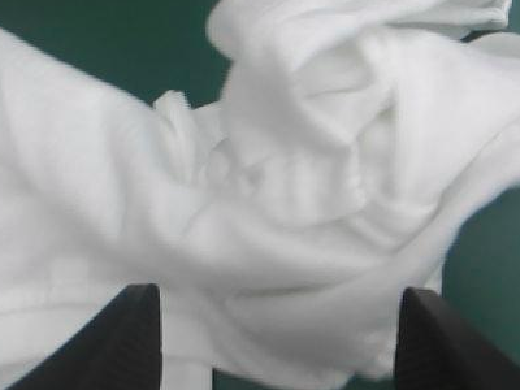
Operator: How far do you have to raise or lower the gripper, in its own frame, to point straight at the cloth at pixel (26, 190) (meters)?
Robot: It's 0.022m down.
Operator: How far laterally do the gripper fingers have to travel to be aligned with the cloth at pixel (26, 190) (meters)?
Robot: Maybe 0.094m to the left.
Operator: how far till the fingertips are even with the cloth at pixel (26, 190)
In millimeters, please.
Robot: Roughly 121mm.
